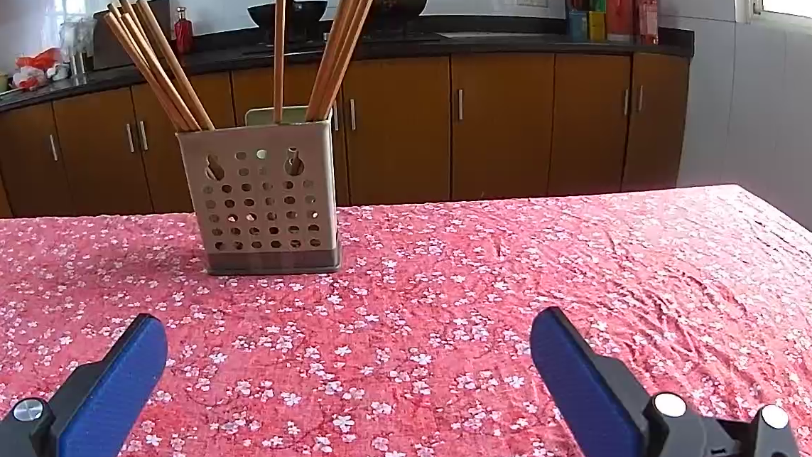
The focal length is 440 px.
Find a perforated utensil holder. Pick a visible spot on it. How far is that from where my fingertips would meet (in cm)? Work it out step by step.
Where the fingertips would meet: pixel (352, 310), depth ≈ 12.9 cm
Perforated utensil holder: pixel (261, 184), depth ≈ 36.8 cm
Ahead = object depth − fingertip depth = 36.8 − 12.9 = 23.9 cm
Right of the fingertips ≈ -7.5 cm
Down from the fingertips ≈ -4.1 cm
Distance = √(ahead² + right² + down²) = √(23.9² + (-7.5)² + (-4.1)²) = 25.4 cm
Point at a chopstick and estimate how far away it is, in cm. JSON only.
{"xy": [182, 81], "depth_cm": 31.8}
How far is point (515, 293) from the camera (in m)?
0.348
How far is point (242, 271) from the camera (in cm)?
40.2
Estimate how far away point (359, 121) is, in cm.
149.3
